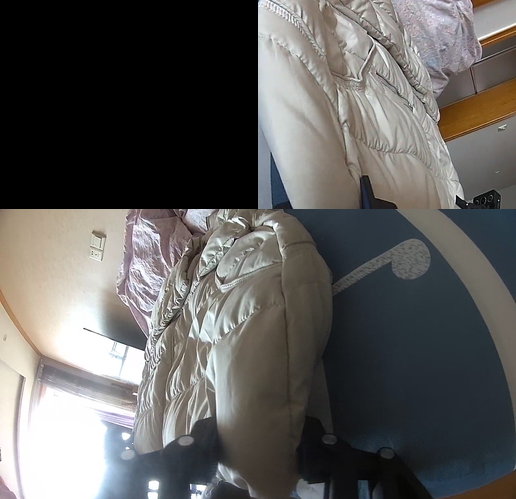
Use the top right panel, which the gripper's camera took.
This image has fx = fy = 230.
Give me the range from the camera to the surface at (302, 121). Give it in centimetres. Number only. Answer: 9.8
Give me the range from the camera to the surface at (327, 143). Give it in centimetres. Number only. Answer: 10.4
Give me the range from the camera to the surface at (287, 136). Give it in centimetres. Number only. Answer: 9.0
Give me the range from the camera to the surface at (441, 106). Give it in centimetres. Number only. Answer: 206.4
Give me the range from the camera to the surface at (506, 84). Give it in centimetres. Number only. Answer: 186.7
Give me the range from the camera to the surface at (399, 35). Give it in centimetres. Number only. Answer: 36.9
